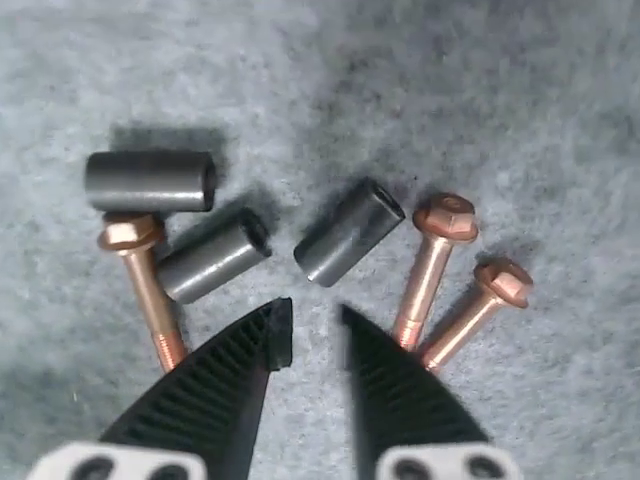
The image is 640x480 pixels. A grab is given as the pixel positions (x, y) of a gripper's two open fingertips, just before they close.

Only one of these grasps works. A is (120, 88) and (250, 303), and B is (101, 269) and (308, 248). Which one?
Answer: A

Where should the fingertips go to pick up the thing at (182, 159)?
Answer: [[89, 237], [290, 207]]

